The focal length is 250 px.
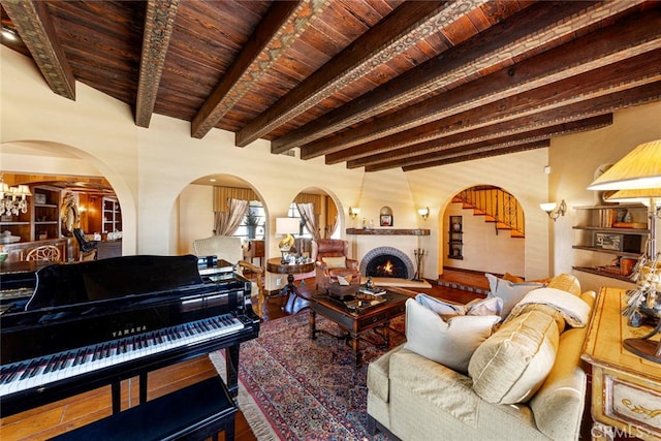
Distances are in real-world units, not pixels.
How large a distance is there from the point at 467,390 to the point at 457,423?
0.64ft

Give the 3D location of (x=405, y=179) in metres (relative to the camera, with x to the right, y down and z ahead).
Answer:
(1.84, -1.01, 6.04)

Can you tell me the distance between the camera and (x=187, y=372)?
7.68ft

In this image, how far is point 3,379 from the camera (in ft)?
3.52

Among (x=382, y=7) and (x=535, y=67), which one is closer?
(x=382, y=7)

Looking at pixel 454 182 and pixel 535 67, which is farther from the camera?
pixel 454 182

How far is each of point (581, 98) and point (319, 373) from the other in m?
3.49

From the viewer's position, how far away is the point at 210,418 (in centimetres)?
118

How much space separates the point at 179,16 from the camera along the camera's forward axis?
165 centimetres

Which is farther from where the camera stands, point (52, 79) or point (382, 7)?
point (52, 79)

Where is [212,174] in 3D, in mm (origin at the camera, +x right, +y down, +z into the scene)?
(-1827, -718, 3803)

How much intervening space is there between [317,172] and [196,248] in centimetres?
266

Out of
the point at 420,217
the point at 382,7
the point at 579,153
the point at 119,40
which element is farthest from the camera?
the point at 420,217

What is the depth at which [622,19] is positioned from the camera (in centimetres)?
159

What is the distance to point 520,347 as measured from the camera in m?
1.12

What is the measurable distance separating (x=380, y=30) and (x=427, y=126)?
193 cm

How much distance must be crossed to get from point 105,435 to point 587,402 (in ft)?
7.97

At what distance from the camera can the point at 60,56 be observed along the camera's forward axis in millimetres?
1952

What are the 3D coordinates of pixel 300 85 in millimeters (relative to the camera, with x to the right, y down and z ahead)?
(-303, -1346, 2449)

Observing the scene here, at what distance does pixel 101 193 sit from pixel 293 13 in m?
8.37

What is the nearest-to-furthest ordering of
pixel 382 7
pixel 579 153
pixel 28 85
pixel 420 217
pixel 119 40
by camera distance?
pixel 382 7 → pixel 119 40 → pixel 28 85 → pixel 579 153 → pixel 420 217

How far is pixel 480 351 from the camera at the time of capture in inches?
48.2

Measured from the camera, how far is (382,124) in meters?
3.20
